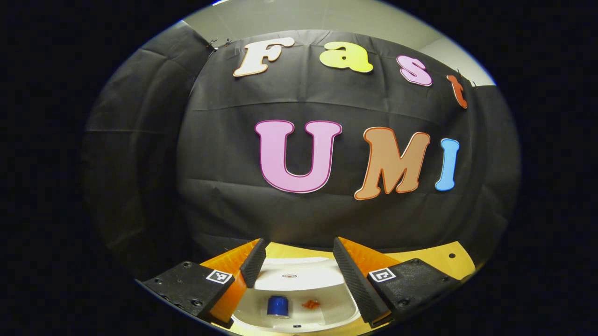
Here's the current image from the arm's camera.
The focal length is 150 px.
[request] Compute the depth difference, the spot at x=206, y=141 minus the spot at x=316, y=70.
[reply] 8.8 centimeters
[request] From where this photo was taken, how far away is the spot at x=261, y=114?
[reply] 52.1 centimeters
[request] how far between the spot at x=372, y=111 and the spot at x=206, y=141
[reply] 69.7 centimeters
[request] If you measured straight from the spot at x=379, y=143 to the spot at x=261, y=114 with a ruler, what would you get?
[reply] 44.6 centimeters
